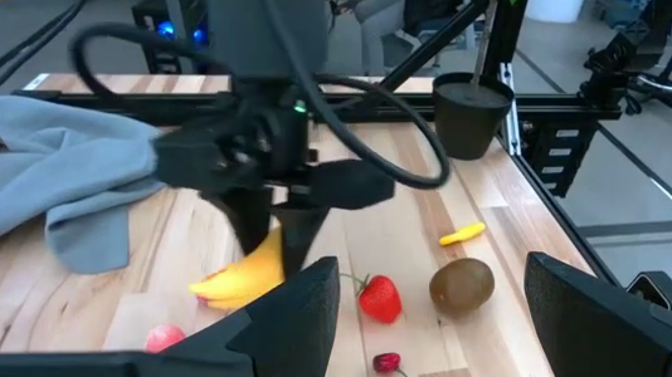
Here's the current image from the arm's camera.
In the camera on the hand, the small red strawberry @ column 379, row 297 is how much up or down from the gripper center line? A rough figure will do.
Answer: down 16 cm
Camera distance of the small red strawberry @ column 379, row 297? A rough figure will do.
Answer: approximately 38 cm
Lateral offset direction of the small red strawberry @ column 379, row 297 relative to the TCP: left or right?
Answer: left
